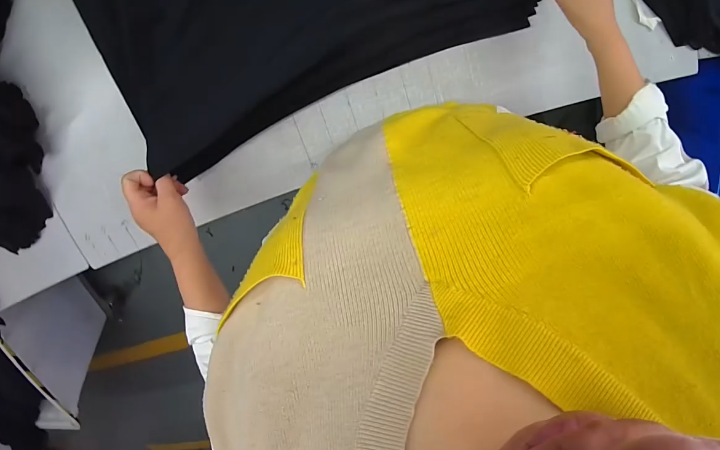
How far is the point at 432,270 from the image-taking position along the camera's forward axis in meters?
0.198

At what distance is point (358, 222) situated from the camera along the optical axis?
0.233 metres

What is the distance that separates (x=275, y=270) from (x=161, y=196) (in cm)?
21.7

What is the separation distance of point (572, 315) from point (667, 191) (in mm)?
101

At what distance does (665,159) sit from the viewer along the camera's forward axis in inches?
11.02

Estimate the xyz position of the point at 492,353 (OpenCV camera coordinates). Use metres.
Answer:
(0.058, 0.059, 0.156)

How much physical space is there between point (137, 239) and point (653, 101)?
29.61 inches

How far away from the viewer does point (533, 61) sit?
1.475 ft

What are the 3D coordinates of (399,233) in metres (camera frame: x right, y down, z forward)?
(0.023, 0.005, 0.218)

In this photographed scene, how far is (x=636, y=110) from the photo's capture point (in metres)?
0.294

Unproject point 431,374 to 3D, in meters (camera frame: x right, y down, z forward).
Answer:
(0.031, 0.070, 0.164)

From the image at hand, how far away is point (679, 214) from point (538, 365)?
0.117 m

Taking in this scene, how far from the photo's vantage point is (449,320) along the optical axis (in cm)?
17.4

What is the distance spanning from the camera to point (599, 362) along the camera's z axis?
0.138 m

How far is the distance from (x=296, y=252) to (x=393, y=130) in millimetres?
137

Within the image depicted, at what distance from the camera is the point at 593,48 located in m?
0.313

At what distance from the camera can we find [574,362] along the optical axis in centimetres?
14.0

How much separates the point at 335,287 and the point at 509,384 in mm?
109
